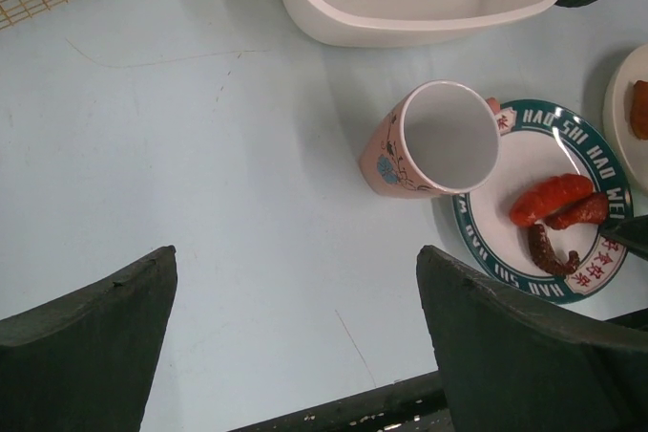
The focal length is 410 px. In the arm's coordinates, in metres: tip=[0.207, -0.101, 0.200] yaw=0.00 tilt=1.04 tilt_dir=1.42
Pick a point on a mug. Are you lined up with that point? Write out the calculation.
Mug: at (433, 147)
Where the gripper would land, going straight down: (241, 261)
Error right in the image ≈ 0.161 m
Error up in the image ≈ 0.096 m
Image right, in the arm's axes = (cos(yaw), sin(yaw)) = (cos(0.00), sin(0.00)) = (1.000, 0.000)
Image up, in the arm's axes = (-sin(yaw), cos(yaw)) = (0.000, 1.000)
Move = error right × image right + error up × image up = 0.161 × (1.000, 0.000) + 0.096 × (0.000, 1.000) = (0.161, 0.096) m
Goal = tip + move = (0.207, -0.101) + (0.161, 0.096) = (0.368, -0.005) m
Length of the move = √(0.161² + 0.096²) = 0.187 m
Lined up (within 0.02 m)? 0.187 ≥ 0.02, so no
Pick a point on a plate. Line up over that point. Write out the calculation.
Plate: at (552, 144)
Where the gripper would land, going straight down: (241, 261)
Error right in the image ≈ 0.322 m
Error up in the image ≈ 0.118 m
Image right, in the arm's axes = (cos(yaw), sin(yaw)) = (cos(0.00), sin(0.00)) = (1.000, 0.000)
Image up, in the arm's axes = (-sin(yaw), cos(yaw)) = (0.000, 1.000)
Move = error right × image right + error up × image up = 0.322 × (1.000, 0.000) + 0.118 × (0.000, 1.000) = (0.322, 0.118) m
Goal = tip + move = (0.207, -0.101) + (0.322, 0.118) = (0.529, 0.017) m
Length of the move = √(0.322² + 0.118²) = 0.343 m
Lined up before the move (within 0.02 m)? 0.343 ≥ 0.02, so no
